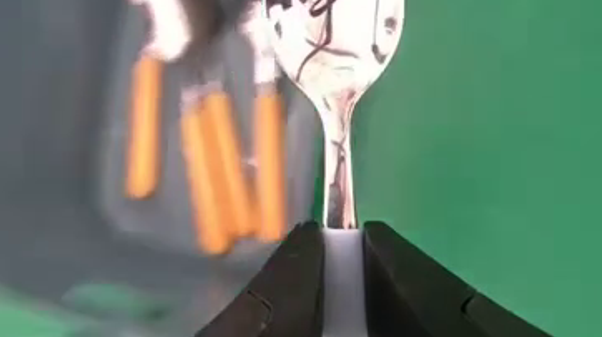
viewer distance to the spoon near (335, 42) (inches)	4
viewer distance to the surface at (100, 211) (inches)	14
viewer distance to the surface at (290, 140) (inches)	14
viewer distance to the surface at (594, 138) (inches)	12
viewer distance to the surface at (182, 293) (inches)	12
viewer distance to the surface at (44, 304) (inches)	10
